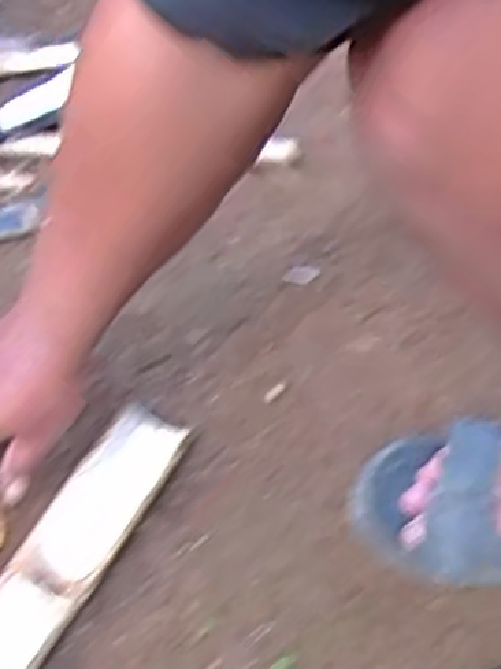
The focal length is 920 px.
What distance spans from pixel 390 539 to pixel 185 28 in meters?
0.392

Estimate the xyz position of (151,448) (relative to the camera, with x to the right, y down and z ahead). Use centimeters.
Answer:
(-7.2, 8.2, 65.4)

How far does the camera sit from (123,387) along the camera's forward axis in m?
0.719

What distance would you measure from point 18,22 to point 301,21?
75.0 centimetres

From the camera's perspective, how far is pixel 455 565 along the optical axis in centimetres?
63.9

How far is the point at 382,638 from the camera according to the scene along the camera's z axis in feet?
2.018

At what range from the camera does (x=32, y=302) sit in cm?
52.4

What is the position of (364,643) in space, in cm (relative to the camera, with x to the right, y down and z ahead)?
(7.4, 20.3, 61.1)

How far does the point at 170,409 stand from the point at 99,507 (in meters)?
0.122

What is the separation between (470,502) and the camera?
63.9 cm

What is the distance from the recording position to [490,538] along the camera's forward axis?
638 millimetres

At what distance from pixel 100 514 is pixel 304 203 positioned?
0.413 metres

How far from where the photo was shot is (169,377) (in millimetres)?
734

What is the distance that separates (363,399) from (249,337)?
105 millimetres

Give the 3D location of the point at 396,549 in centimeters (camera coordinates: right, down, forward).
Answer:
(9.7, 14.7, 64.0)

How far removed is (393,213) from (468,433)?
302 millimetres

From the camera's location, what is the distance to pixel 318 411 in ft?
2.404

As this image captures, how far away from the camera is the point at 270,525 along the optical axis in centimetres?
65.4
